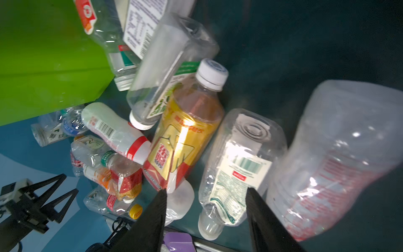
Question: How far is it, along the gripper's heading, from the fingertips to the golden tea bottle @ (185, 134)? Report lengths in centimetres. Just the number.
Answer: 6.5

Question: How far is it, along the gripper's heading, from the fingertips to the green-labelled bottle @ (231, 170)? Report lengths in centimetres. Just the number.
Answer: 3.7

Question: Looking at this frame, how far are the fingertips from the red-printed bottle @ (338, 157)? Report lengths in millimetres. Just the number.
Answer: 89

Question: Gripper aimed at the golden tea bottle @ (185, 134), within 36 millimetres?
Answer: Yes

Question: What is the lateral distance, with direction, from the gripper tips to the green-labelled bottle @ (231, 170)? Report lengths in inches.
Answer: 1.1 right

